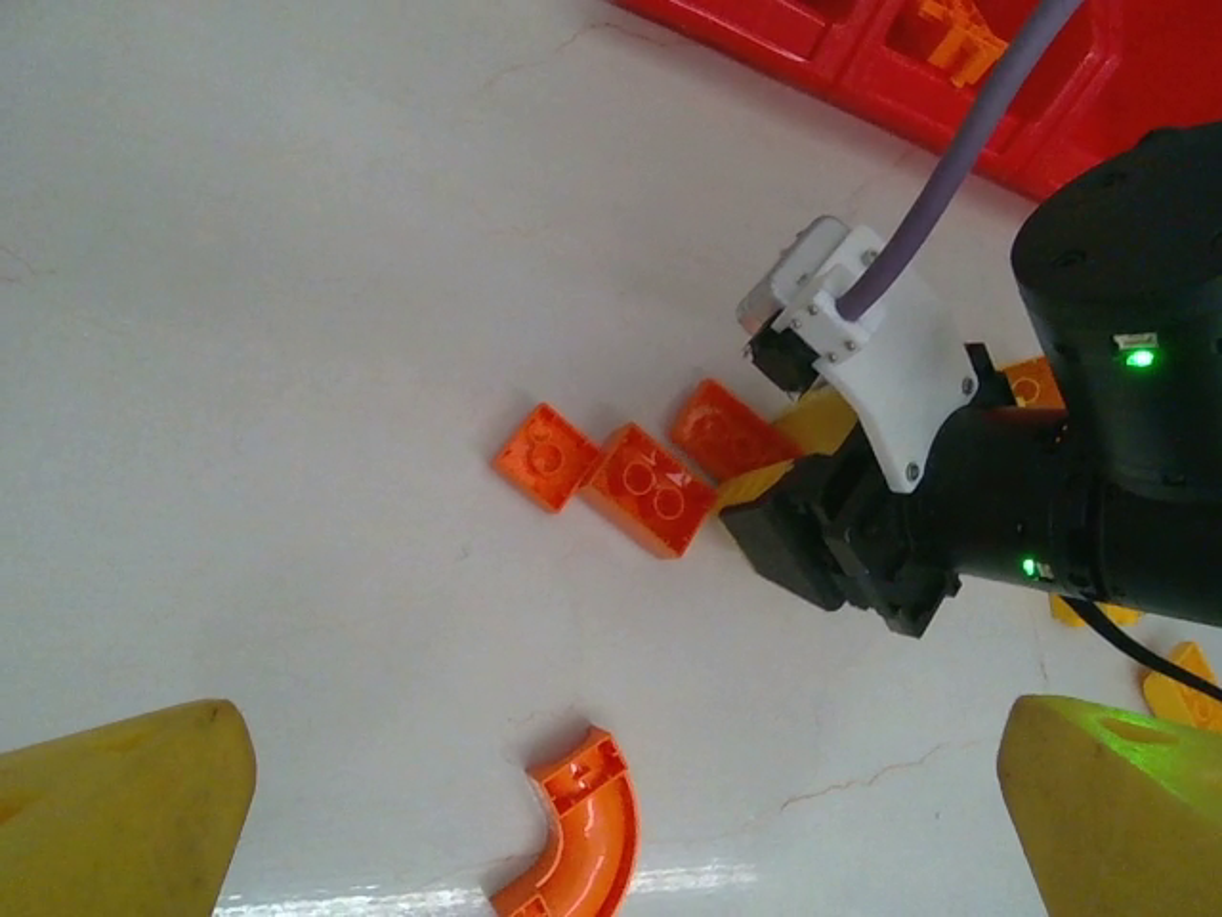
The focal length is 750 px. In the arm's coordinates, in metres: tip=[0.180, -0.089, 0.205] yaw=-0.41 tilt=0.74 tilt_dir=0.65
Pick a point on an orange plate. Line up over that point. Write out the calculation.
Orange plate: at (642, 488)
Going straight down, the gripper lands at: (404, 646)
Offset right in the image ≈ 0.087 m
Offset up in the image ≈ 0.058 m
Image right, in the arm's axes = (cos(yaw), sin(yaw)) = (cos(-0.41), sin(-0.41)) = (0.917, -0.399)
Image up, in the arm's axes = (-sin(yaw), cos(yaw)) = (0.399, 0.917)
Move = offset right × image right + offset up × image up = 0.087 × (0.917, -0.399) + 0.058 × (0.399, 0.917) = (0.103, 0.018) m
New position = tip + move = (0.180, -0.089) + (0.103, 0.018) = (0.283, -0.071) m
Distance to move = √(0.103² + 0.018²) = 0.105 m
Lined up before moving (within 0.02 m)? 0.105 ≥ 0.02, so no
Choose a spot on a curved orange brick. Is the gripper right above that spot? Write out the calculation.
Curved orange brick: at (579, 877)
Going straight down, the gripper lands at: (404, 646)
Offset right in the image ≈ 0.064 m
Offset up in the image ≈ -0.084 m
Image right, in the arm's axes = (cos(yaw), sin(yaw)) = (cos(-0.41), sin(-0.41)) = (0.917, -0.399)
Image up, in the arm's axes = (-sin(yaw), cos(yaw)) = (0.399, 0.917)
Move = offset right × image right + offset up × image up = 0.064 × (0.917, -0.399) + (-0.084) × (0.399, 0.917) = (0.025, -0.103) m
New position = tip + move = (0.180, -0.089) + (0.025, -0.103) = (0.205, -0.192) m
Distance to move = √(0.025² + (-0.103)²) = 0.106 m
Lined up (within 0.02 m)? 0.106 ≥ 0.02, so no
